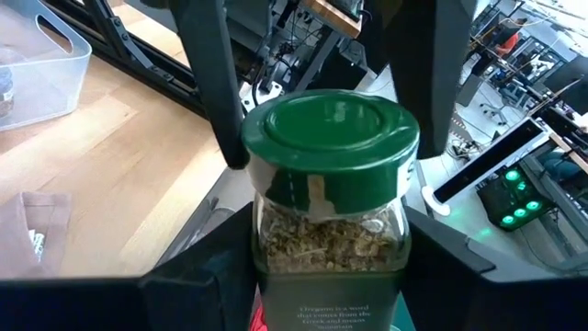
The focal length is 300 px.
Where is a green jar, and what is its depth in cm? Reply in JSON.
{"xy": [332, 139], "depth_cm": 7.3}
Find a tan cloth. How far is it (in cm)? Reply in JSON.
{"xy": [38, 211], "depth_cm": 27.2}
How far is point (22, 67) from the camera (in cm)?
28.1
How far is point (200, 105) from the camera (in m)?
0.476
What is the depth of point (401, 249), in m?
0.078
